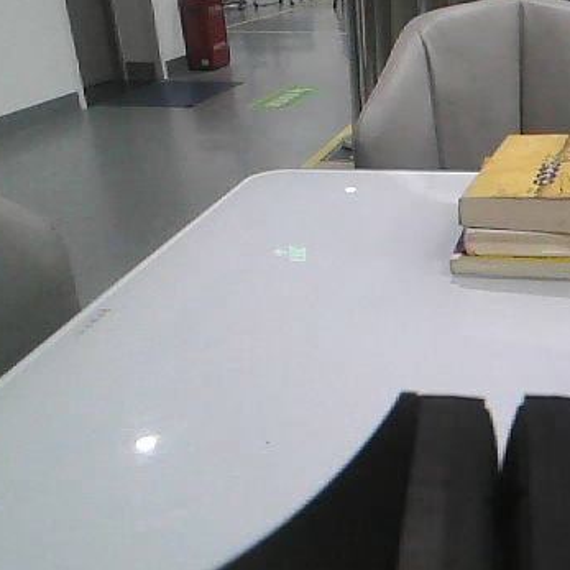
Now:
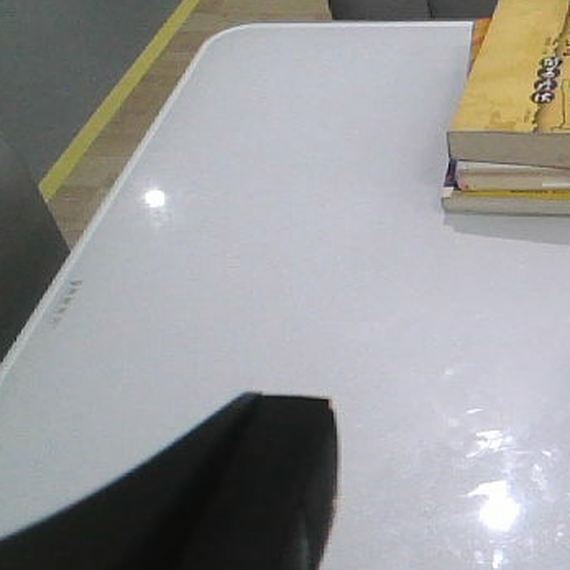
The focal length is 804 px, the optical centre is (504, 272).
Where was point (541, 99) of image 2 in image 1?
[542, 182]
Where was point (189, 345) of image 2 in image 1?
[205, 352]
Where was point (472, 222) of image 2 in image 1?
[476, 283]
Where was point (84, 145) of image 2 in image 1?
hidden
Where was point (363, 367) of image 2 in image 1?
[369, 368]
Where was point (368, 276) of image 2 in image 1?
[378, 313]
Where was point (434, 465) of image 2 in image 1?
hidden
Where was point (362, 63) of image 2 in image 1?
[382, 192]
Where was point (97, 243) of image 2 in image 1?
[128, 289]
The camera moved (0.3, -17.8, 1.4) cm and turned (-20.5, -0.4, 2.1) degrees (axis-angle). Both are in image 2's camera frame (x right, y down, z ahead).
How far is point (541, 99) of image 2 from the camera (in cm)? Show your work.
In image 1: (542, 182)
Lens distortion: small
Corrected for the turn = (542, 182) rotated by (20.5, 0.4, -2.1) degrees = (543, -137)
Disparity in y = -137 − 99 = -236 px
Pixels from centre = -137 − 272 = -409 px
Depth = (focal length × move down − pixels from centre × move ahead) / disparity = (804 × (-17.8) − (-409) × 1.4) / (-236) = (-14311.2 − (-572.6)) / (-236) = -13738.6 / (-236) = 58.2 cm
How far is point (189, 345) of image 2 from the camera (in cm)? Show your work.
In image 1: (205, 352)
Lens distortion: small
Corrected for the turn = (205, 352) rotated by (20.5, 0.4, -2.1) degrees = (201, 71)
Disparity in y = 71 − 345 = -274 px
Pixels from centre = 71 − 272 = -201 px
Depth = (focal length × move down − pixels from centre × move ahead) / disparity = (804 × (-17.8) − (-201) × 1.4) / (-274) = (-14311.2 − (-281.4)) / (-274) = -14029.8 / (-274) = 51.2 cm
